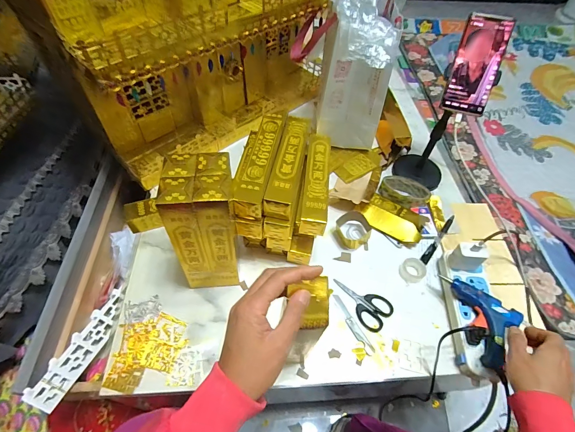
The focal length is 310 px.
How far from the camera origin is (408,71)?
1583 mm

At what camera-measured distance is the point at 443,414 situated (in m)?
0.775

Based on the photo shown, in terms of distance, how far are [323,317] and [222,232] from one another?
0.180 m

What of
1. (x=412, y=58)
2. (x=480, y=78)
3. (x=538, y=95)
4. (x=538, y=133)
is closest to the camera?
(x=480, y=78)

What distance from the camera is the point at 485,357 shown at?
462 millimetres

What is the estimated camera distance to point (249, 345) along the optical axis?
27.6 cm

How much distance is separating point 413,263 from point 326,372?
0.249 meters

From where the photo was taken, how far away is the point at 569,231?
975mm

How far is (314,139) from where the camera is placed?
59.3 cm

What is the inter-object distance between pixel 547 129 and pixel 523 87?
0.285 meters

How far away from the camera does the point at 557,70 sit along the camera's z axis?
1548mm

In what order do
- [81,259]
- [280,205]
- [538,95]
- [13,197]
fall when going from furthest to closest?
[538,95] > [13,197] > [81,259] > [280,205]

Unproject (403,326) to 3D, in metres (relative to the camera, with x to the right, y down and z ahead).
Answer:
(0.194, 0.186, 0.523)

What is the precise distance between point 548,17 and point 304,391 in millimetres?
2627

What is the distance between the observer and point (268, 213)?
48.7cm

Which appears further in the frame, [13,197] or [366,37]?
[13,197]

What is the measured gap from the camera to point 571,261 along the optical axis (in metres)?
0.940

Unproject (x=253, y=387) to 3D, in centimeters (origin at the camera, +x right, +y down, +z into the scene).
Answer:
(-3.0, 14.9, 27.1)

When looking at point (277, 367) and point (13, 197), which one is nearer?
point (277, 367)

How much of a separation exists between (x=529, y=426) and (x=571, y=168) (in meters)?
1.183

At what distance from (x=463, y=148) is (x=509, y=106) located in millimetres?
407

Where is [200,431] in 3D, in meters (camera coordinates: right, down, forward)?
(-0.071, 0.175, 0.253)

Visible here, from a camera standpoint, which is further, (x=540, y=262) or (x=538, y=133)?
(x=538, y=133)
